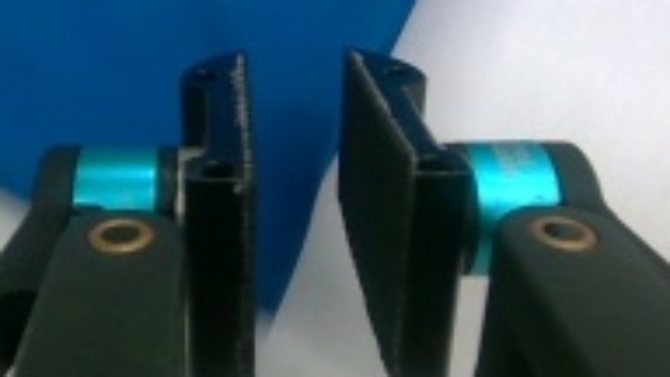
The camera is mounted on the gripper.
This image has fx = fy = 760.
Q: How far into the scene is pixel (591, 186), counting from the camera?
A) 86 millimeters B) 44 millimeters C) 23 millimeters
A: A)
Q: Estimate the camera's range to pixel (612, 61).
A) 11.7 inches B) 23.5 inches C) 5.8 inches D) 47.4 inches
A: C)
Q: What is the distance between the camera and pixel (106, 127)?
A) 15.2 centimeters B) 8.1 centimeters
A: A)
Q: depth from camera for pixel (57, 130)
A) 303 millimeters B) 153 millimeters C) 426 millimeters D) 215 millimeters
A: B)
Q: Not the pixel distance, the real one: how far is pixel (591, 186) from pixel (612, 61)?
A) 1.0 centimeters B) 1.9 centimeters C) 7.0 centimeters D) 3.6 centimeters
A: C)
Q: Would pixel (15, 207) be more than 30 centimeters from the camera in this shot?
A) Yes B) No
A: B)
